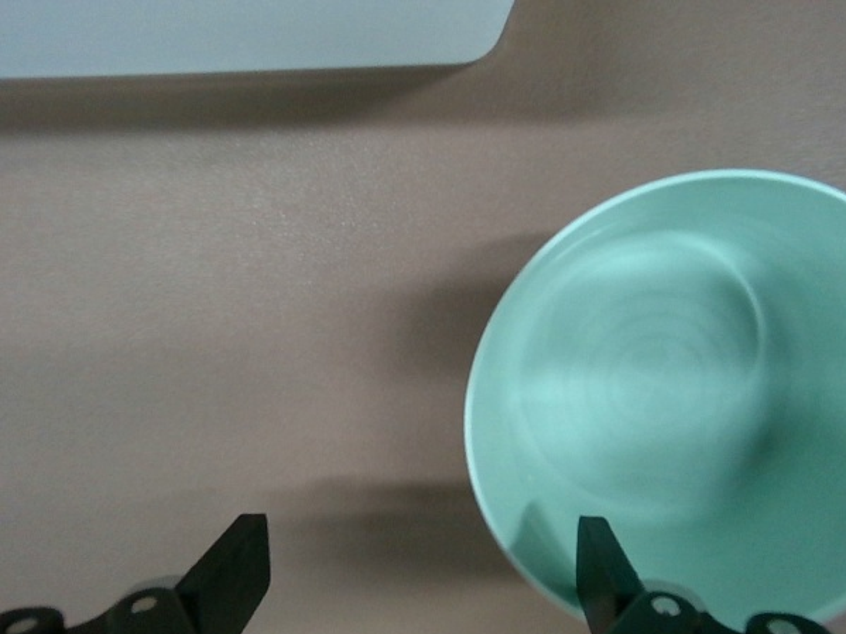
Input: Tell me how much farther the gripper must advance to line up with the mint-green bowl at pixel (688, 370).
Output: The mint-green bowl at pixel (688, 370) is 0.016 meters ahead.
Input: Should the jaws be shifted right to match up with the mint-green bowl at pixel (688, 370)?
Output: Yep.
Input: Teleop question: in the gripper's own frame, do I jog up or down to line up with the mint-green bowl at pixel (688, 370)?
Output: In the gripper's own frame, pointing straight at the mint-green bowl at pixel (688, 370) requires the gripper to move up.
